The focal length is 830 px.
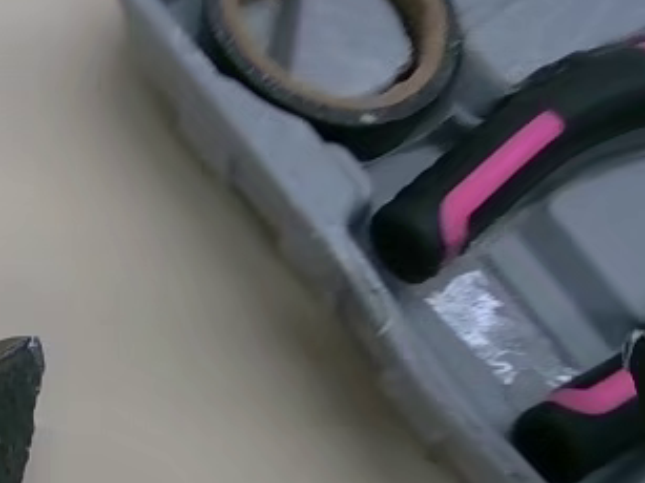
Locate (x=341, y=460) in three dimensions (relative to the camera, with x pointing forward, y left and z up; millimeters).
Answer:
(113, -3, -31)

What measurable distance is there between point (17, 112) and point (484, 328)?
0.248 ft

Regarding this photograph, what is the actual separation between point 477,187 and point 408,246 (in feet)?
0.043

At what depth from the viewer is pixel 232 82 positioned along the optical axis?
0.118 meters

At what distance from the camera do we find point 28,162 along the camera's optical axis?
0.119 meters

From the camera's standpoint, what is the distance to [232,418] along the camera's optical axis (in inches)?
4.36

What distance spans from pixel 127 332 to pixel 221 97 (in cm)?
3.5

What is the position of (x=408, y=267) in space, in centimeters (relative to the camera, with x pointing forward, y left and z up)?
(11.2, -1.2, -0.4)

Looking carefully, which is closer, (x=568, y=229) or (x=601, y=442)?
(x=601, y=442)

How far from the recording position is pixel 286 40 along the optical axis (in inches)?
4.90

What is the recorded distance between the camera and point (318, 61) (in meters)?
0.123

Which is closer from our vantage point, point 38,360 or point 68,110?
point 38,360

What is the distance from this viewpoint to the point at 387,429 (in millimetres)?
117

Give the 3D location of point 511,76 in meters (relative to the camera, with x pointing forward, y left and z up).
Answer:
(0.131, -0.029, 0.025)

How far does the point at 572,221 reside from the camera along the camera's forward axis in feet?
0.417

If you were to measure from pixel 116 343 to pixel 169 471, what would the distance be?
19 millimetres

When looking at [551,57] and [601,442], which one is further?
[551,57]

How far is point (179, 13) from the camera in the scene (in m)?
0.128

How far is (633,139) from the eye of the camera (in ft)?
0.433

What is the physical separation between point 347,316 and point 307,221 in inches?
0.54

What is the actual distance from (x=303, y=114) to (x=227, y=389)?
0.040 meters
